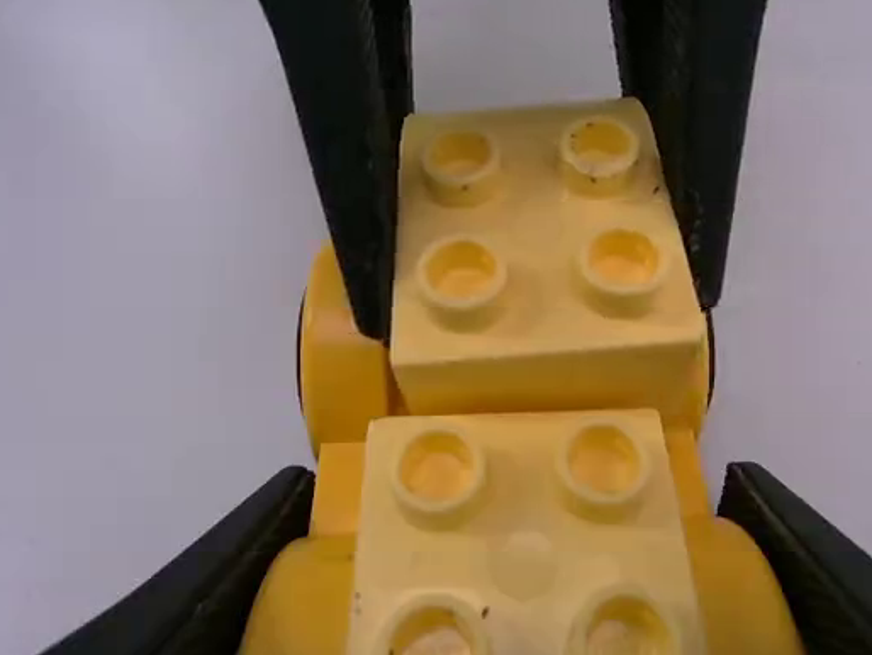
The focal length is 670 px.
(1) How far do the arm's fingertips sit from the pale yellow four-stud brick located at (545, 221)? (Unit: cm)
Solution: 4.4 cm
